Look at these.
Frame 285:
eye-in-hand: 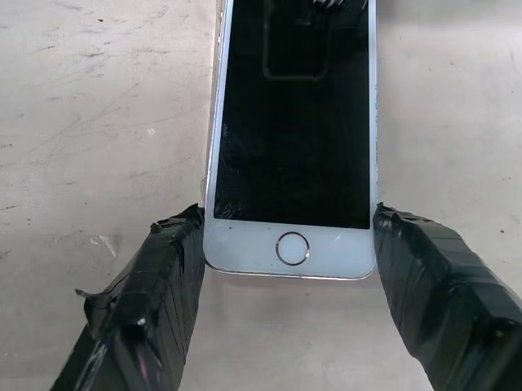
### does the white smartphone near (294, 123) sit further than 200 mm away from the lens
no

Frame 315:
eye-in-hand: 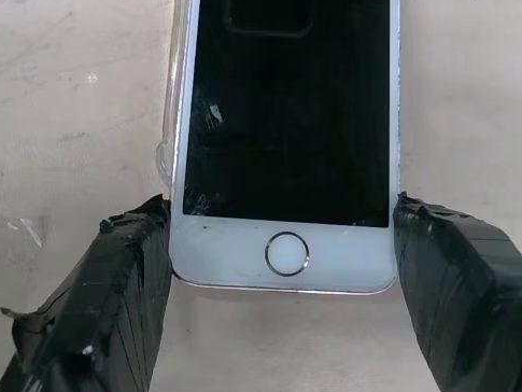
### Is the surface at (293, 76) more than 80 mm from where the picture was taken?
yes

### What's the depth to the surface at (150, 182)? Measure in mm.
around 111 mm

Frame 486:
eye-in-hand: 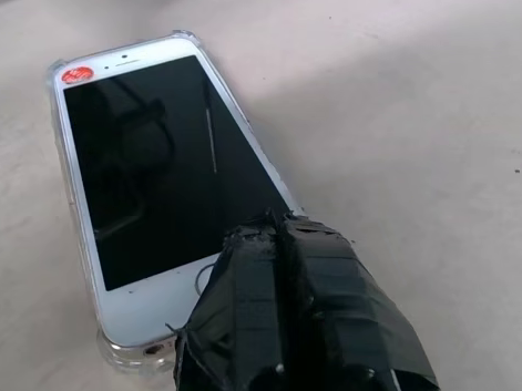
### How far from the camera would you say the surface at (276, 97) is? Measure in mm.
around 154 mm

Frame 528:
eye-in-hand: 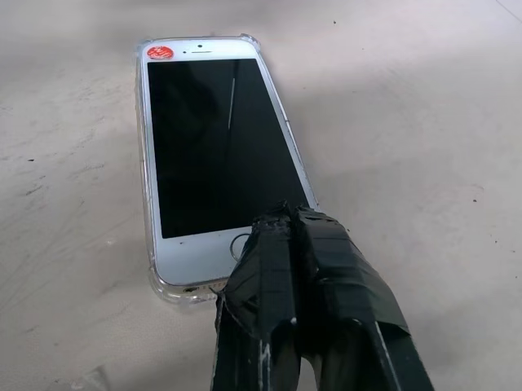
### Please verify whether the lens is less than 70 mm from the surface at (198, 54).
no

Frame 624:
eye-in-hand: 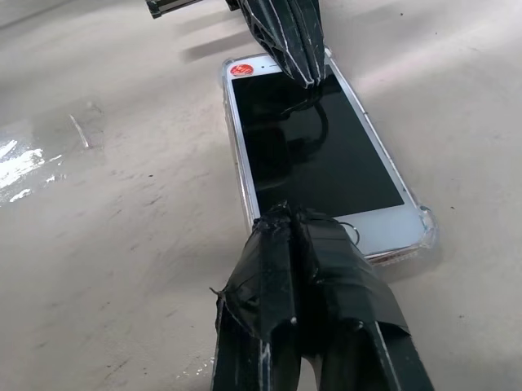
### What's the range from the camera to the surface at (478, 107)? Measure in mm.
around 143 mm

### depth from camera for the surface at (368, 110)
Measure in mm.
around 147 mm

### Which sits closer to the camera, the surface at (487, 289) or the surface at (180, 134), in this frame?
the surface at (487, 289)

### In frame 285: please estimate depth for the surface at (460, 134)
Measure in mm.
around 127 mm

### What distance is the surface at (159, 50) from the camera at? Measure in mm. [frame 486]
around 161 mm

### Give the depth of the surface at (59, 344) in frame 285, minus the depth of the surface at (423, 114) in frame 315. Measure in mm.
-22 mm

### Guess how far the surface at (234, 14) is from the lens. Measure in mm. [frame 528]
around 170 mm

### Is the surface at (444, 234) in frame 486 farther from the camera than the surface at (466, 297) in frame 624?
yes

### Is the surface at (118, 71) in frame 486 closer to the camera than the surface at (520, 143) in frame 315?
no

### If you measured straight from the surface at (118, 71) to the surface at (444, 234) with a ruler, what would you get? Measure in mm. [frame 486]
around 119 mm

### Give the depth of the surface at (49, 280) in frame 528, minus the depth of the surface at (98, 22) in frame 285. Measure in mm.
-21 mm

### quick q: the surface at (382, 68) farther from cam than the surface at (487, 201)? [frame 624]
yes

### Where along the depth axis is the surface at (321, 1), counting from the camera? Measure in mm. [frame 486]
around 190 mm

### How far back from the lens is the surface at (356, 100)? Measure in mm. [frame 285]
around 107 mm

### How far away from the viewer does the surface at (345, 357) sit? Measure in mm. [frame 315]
around 112 mm

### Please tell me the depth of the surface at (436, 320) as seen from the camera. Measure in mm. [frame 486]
around 107 mm

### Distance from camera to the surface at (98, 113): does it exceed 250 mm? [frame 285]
no

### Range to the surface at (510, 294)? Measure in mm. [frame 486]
around 111 mm

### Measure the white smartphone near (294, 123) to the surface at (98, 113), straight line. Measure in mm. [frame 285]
around 69 mm

